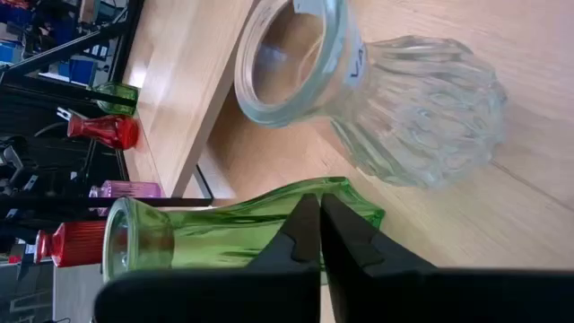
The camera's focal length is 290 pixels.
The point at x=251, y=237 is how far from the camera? It's about 12.2 cm away.
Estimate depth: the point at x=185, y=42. 30.1 cm from the camera.
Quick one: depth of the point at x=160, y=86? Approximately 34.5 cm.
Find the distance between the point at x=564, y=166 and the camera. That's 11.3 cm.
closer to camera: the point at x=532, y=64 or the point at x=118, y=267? The point at x=118, y=267, I think.
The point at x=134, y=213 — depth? Close to 9.8 cm.
